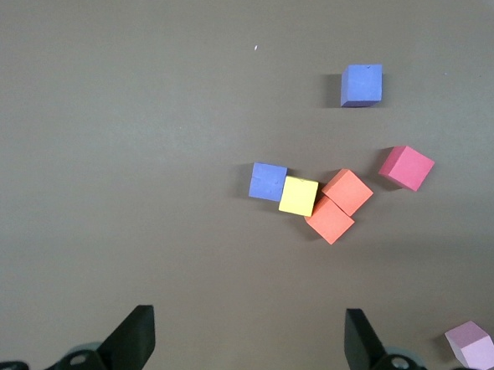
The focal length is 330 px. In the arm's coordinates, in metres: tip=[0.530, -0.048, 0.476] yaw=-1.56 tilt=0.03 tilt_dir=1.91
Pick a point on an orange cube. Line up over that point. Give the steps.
Orange cube: at (330, 222)
Where the gripper would land: (271, 210)
Error right in the image ≈ 0.106 m
Error up in the image ≈ -0.015 m
Image right, in the arm's axes = (cos(yaw), sin(yaw)) = (cos(-1.56), sin(-1.56)) = (0.011, -1.000)
Image up, in the arm's axes = (-sin(yaw), cos(yaw)) = (1.000, 0.011)
Move = error right × image right + error up × image up = 0.106 × (0.011, -1.000) + (-0.015) × (1.000, 0.011) = (-0.014, -0.106) m
New position = tip + move = (0.530, -0.048) + (-0.014, -0.106) = (0.516, -0.154) m
Distance to move = √((-0.014)² + (-0.106)²) = 0.107 m
Lined up already (within 0.02 m)? 0.107 ≥ 0.02, so no
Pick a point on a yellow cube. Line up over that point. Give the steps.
Yellow cube: at (298, 197)
Where the gripper would land: (271, 210)
Error right in the image ≈ 0.049 m
Error up in the image ≈ 0.031 m
Image right, in the arm's axes = (cos(yaw), sin(yaw)) = (cos(-1.56), sin(-1.56)) = (0.011, -1.000)
Image up, in the arm's axes = (-sin(yaw), cos(yaw)) = (1.000, 0.011)
Move = error right × image right + error up × image up = 0.049 × (0.011, -1.000) + 0.031 × (1.000, 0.011) = (0.032, -0.049) m
New position = tip + move = (0.530, -0.048) + (0.032, -0.049) = (0.562, -0.097) m
Distance to move = √(0.032² + (-0.049)²) = 0.059 m
Lined up already (within 0.02 m)? 0.059 ≥ 0.02, so no
